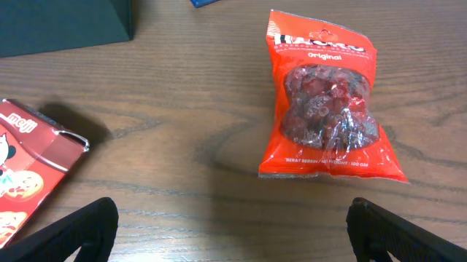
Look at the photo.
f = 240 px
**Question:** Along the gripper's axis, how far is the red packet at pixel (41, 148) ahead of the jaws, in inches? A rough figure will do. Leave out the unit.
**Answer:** 3

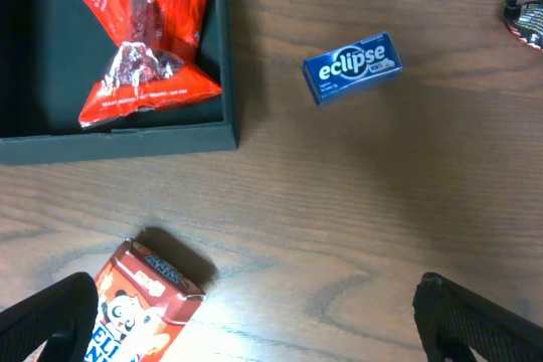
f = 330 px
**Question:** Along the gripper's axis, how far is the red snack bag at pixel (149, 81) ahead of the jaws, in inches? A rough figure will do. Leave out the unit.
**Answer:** 7

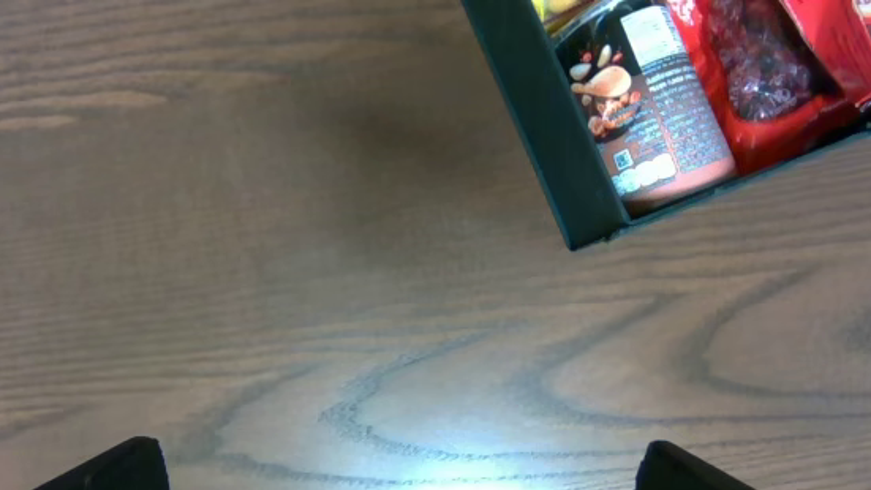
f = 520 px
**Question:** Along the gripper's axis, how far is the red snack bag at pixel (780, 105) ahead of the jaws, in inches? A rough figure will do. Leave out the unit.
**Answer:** 8

